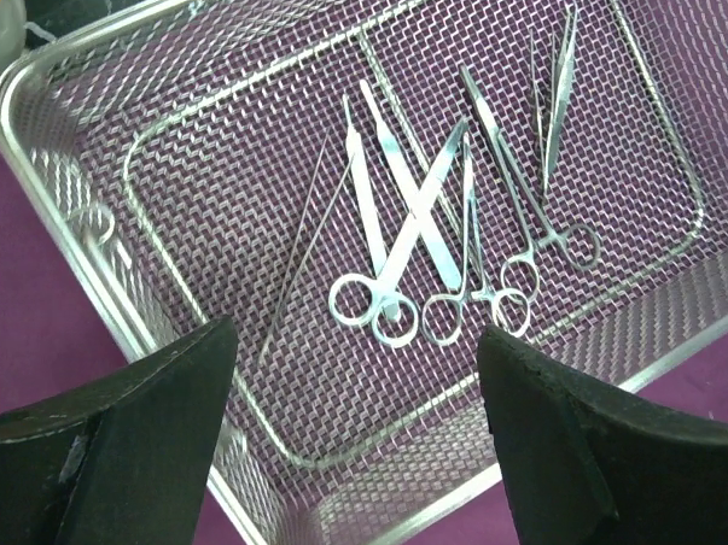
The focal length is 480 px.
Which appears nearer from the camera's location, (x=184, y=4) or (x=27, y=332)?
(x=184, y=4)

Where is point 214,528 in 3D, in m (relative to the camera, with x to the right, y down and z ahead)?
(-0.083, 0.143, 0.260)

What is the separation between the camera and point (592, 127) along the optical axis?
0.288 m

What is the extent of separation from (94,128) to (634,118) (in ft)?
1.022

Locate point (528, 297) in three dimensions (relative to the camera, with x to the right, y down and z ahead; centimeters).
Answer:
(9.8, 1.5, 28.2)

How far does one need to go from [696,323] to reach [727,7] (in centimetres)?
16.6

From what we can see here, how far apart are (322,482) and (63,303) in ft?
0.558

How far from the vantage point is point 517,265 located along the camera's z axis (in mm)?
283

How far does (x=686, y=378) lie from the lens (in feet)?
1.018

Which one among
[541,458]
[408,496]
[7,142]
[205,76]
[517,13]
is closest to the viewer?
[541,458]

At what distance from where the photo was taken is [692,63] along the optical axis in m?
0.281

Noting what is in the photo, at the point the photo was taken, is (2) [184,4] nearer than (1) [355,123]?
Yes

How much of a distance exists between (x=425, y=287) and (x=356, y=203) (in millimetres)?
62

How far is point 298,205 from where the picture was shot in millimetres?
260

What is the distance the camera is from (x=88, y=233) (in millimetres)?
186

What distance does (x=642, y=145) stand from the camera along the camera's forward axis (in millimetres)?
295

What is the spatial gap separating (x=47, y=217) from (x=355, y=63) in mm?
172

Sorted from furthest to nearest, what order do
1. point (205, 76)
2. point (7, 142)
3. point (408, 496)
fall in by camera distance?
1. point (205, 76)
2. point (408, 496)
3. point (7, 142)

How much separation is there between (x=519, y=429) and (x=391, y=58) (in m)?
0.223

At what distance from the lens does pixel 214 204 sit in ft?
0.826

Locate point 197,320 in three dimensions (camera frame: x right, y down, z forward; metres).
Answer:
(-0.089, 0.025, 0.252)

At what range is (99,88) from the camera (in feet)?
0.702

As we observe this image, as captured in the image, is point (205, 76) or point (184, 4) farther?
point (205, 76)
